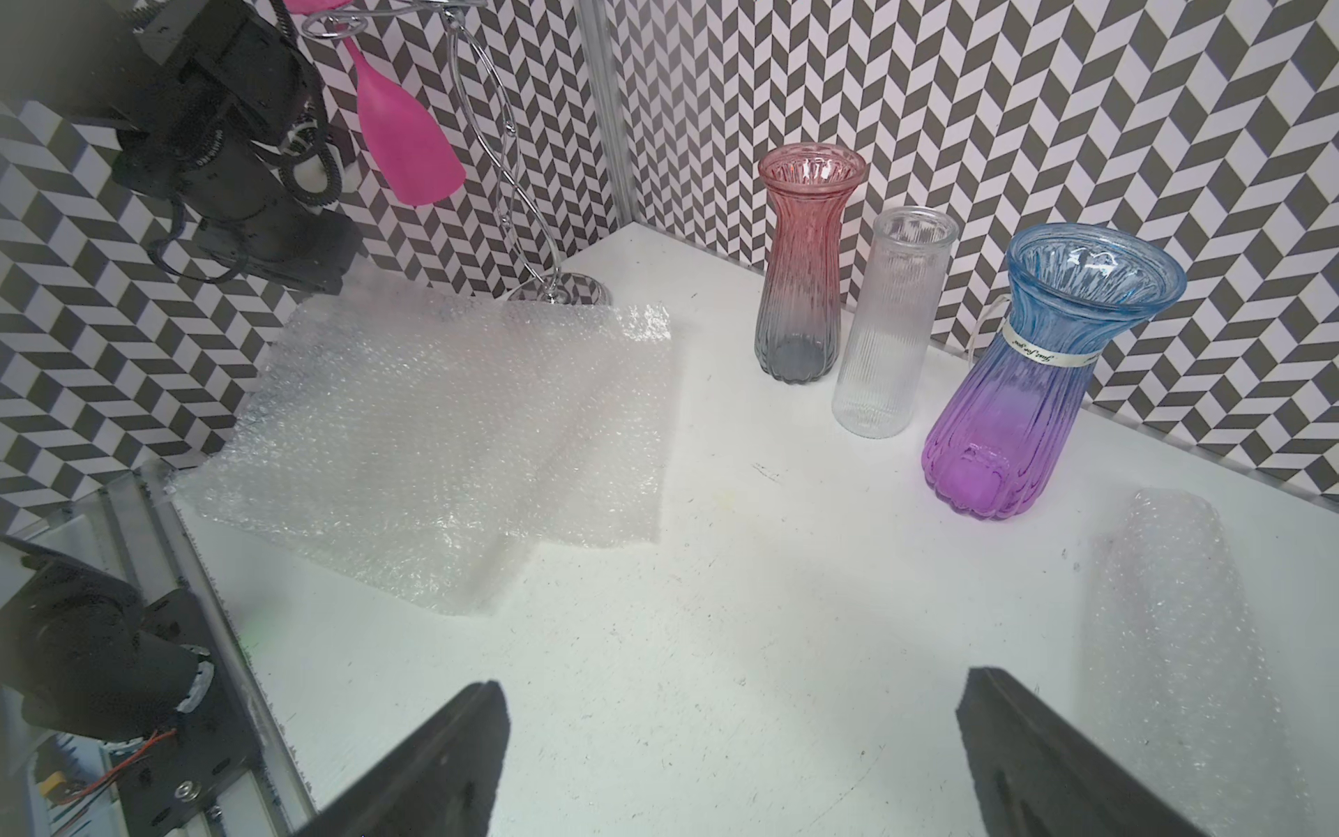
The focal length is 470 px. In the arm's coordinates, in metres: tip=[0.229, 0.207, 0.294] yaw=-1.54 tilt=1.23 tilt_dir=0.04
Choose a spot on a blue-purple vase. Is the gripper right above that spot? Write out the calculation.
Blue-purple vase: pixel (1016, 434)
Where the gripper would land: below the picture
Gap right in the picture ≈ 0.243 m
Gap up in the picture ≈ 0.220 m
Picture right, in the arm's axes = (cos(yaw), sin(yaw)) = (cos(-1.54), sin(-1.54)) = (0.031, -1.000)
Picture up, in the arm's axes = (-sin(yaw), cos(yaw)) = (1.000, 0.031)
Move = gap right × picture right + gap up × picture up = 0.243 × (0.031, -1.000) + 0.220 × (1.000, 0.031) = (0.228, -0.236) m
Target = tip + move = (0.229, 0.207) + (0.228, -0.236) = (0.457, -0.029) m
Distance to move = √(0.228² + (-0.236)²) = 0.328 m
Lined up (within 0.02 m)? 0.328 ≥ 0.02, so no
